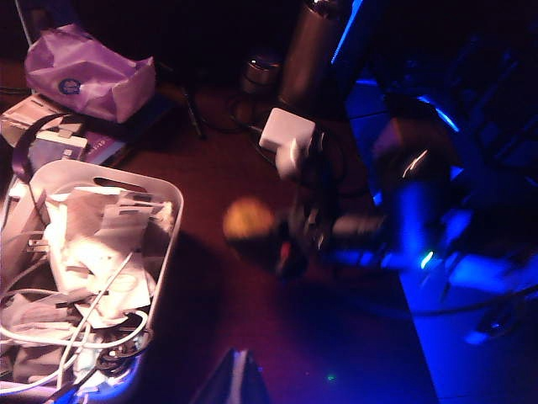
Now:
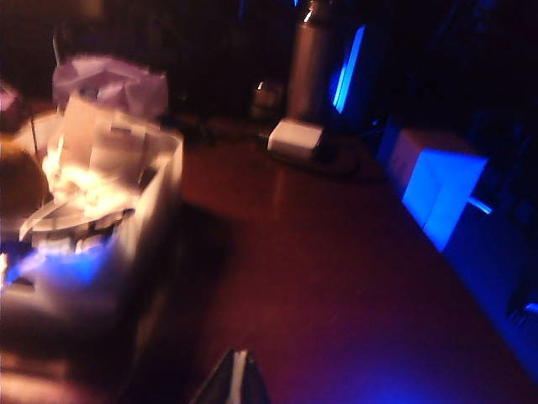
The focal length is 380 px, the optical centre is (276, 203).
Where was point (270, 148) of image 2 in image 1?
[261, 145]
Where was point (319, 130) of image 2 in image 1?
[311, 127]
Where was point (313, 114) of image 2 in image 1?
[310, 96]
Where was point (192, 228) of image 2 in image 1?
[190, 267]
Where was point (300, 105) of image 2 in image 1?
[297, 84]
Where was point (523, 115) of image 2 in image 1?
[516, 41]
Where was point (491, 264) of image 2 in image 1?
hidden
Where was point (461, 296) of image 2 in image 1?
[411, 339]
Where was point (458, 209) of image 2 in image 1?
hidden
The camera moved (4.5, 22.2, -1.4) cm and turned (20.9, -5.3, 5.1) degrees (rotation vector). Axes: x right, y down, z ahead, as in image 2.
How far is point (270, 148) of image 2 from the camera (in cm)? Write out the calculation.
Match in image 1: (261, 145)
Lens distortion: small
With the camera's turn undone = (261, 145) rotated by (-20.9, 5.3, -5.1) degrees = (298, 285)
Shift in y = 285 - 148 = 137 px
Pixels from centre = 285 - 203 = 82 px
Depth = (focal length · move down - pixels from centre · move ahead) / shift = (380 · 22.2 - 82 · (-1.4)) / 137 = (8436 - (-114.8)) / 137 = 8550.8 / 137 = 62.4 cm
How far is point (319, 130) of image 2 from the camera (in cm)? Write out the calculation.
Match in image 1: (311, 127)
Lens distortion: small
With the camera's turn undone = (311, 127) rotated by (-20.9, 5.3, -5.1) degrees = (346, 263)
Shift in y = 263 - 130 = 133 px
Pixels from centre = 263 - 203 = 60 px
Depth = (focal length · move down - pixels from centre · move ahead) / shift = (380 · 22.2 - 60 · (-1.4)) / 133 = (8436 - (-84)) / 133 = 8520 / 133 = 64.1 cm
